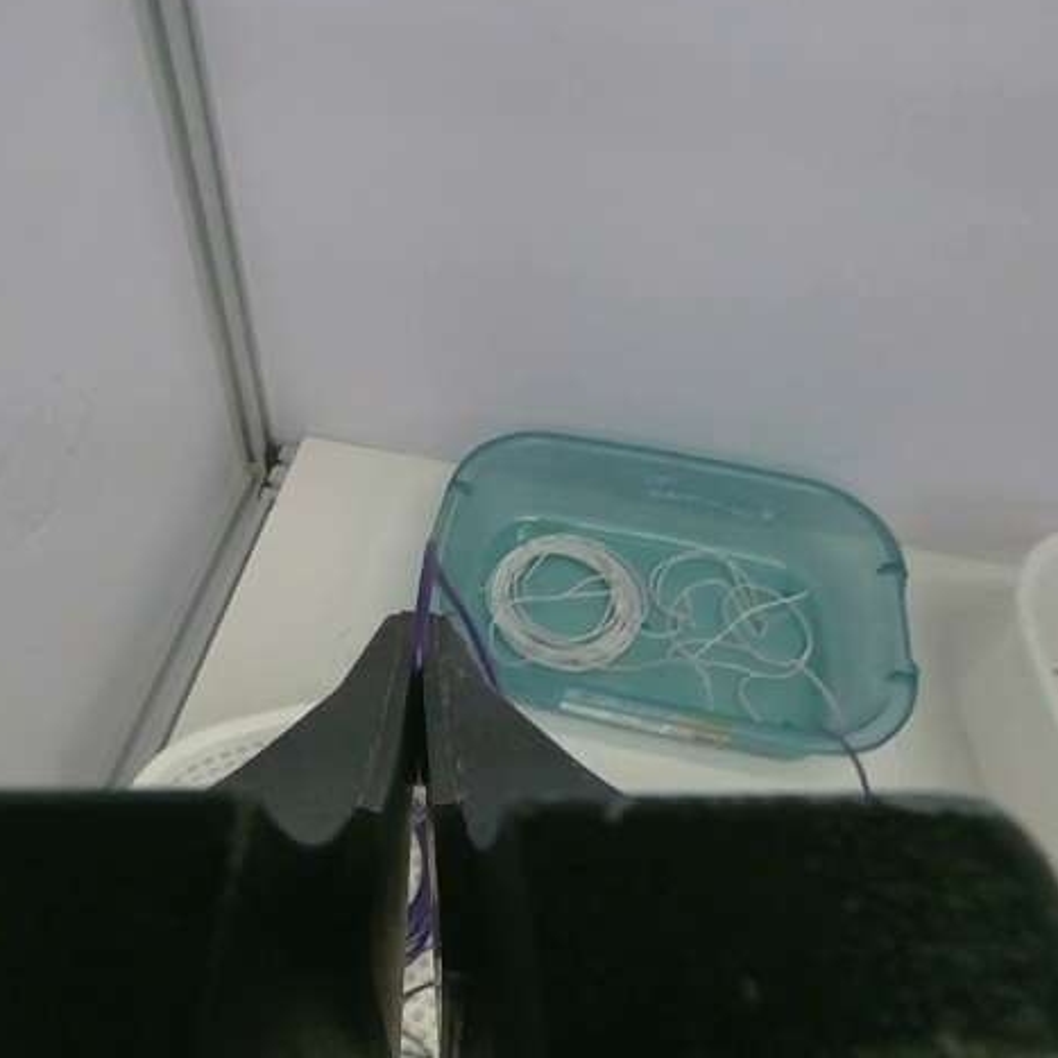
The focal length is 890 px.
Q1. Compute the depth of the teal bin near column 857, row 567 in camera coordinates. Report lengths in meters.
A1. 0.73 meters

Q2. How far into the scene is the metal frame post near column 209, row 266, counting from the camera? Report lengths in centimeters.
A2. 72 centimeters

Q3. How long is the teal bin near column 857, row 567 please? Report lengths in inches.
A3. 14 inches

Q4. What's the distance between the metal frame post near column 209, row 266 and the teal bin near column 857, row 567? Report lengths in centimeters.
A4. 58 centimeters

